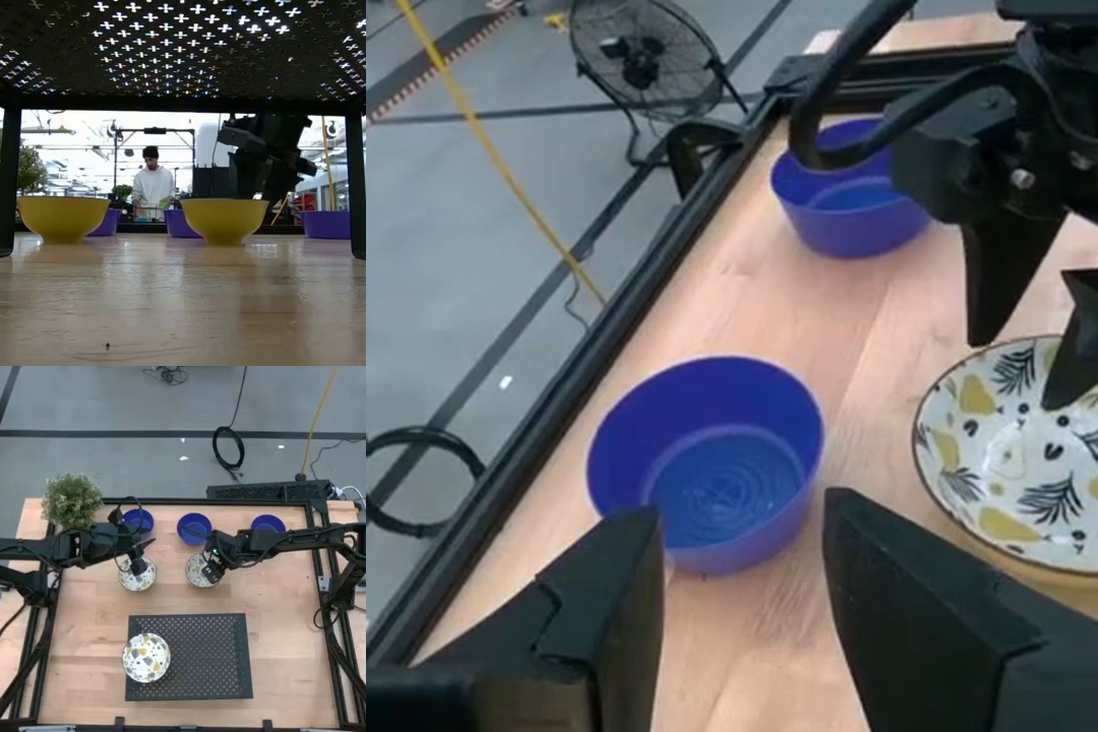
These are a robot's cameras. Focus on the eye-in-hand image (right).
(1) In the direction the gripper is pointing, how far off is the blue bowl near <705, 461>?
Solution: 26 cm.
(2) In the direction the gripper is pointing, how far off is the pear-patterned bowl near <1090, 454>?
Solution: 19 cm.
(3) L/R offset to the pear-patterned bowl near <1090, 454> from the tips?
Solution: 18 cm right.
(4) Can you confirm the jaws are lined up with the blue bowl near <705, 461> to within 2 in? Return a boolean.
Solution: False
